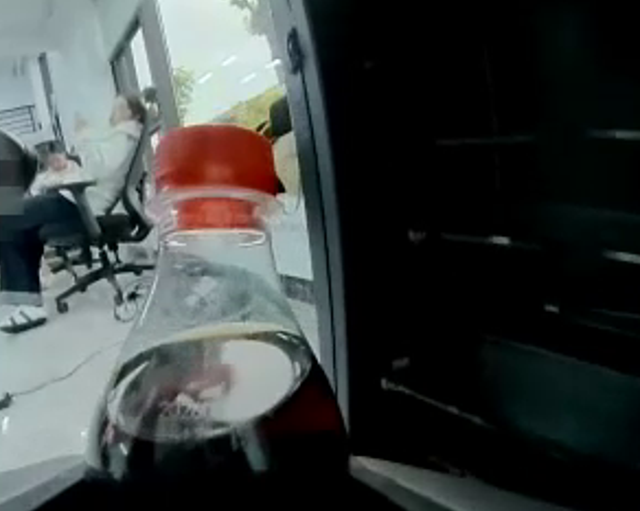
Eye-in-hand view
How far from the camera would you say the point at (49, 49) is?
roughly 266.7 cm
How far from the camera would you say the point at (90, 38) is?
roughly 226.6 cm
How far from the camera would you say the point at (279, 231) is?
roughly 117.2 cm
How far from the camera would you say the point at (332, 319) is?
roughly 27.1 cm
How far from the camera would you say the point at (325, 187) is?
roughly 23.8 cm
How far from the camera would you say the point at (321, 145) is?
roughly 22.9 cm
